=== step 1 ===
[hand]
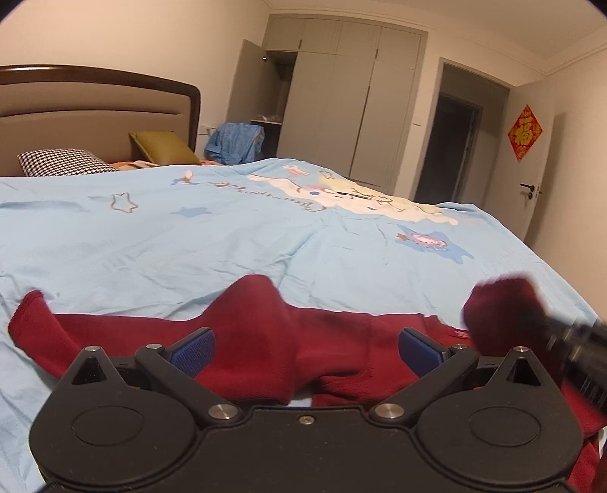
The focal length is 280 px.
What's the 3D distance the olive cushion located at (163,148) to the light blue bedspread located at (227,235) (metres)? 1.29
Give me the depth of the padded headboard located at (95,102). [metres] 1.03
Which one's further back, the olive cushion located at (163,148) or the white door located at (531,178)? white door
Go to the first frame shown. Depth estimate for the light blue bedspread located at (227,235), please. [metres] 0.56
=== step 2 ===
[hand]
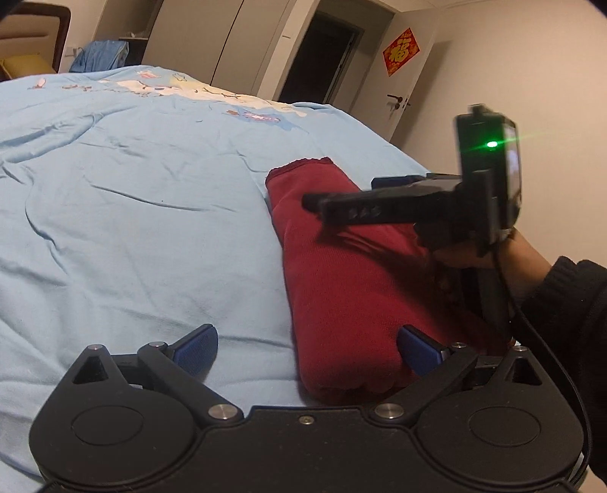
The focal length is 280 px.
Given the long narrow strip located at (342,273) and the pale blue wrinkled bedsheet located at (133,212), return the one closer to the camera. long narrow strip
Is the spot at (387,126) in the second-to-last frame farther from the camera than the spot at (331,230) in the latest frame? yes
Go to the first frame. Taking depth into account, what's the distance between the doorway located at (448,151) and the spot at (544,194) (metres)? 2.13
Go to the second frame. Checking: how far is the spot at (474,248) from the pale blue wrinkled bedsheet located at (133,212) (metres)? 0.27
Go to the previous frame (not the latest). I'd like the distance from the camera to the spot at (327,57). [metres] 2.41
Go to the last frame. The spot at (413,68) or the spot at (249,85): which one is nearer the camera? spot at (413,68)
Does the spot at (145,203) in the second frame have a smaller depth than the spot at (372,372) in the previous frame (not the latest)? yes
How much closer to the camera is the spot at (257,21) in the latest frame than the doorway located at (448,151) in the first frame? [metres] 1.77
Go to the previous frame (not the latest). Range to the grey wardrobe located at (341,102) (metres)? 2.56
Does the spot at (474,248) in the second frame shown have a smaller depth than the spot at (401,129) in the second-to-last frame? yes
